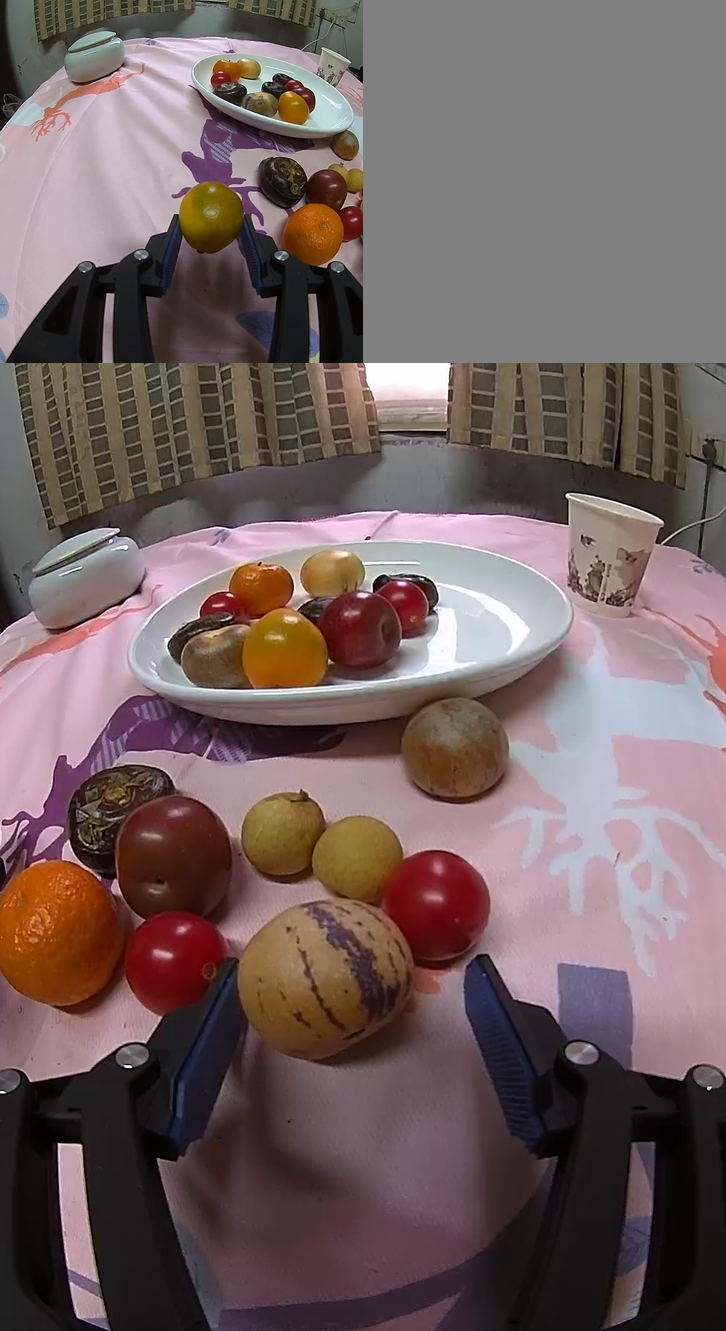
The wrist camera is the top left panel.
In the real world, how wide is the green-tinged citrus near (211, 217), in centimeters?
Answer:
3.6 cm
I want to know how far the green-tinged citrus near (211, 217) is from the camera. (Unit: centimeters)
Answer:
9.7 cm
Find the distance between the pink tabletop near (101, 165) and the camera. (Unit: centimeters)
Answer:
16.7 cm
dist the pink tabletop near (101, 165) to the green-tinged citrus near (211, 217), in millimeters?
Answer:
131 mm
